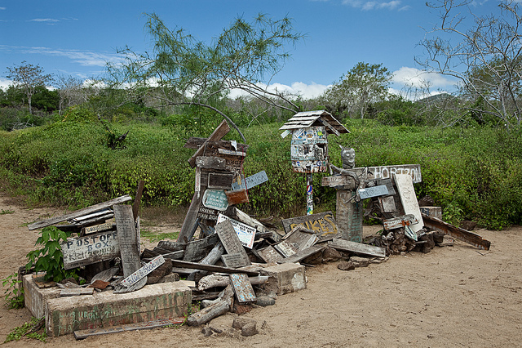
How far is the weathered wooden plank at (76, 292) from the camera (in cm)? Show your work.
Edge pixels: (60, 292), (93, 291)
True size ≈ 35.8 cm
Apparent size = √((93 - 60)² + (292 - 291)²) = 33 px
Focal length ≈ 390 px
Depth = focal length · true size / apparent size = 390 · 35.8 / 33 = 423.1 cm
